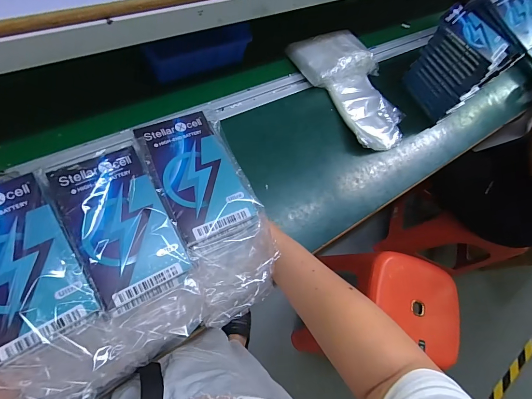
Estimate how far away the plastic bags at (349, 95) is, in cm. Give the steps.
Endpoints: (309, 38), (397, 144)
Real size ≈ 30.9 cm
Size in the image = sqrt((397 - 309)^2 + (144 - 38)^2) = 138 px
Focal length ≈ 300 px
Depth = focal length * real size / size in the image = 300 * 30.9 / 138 = 67.2 cm
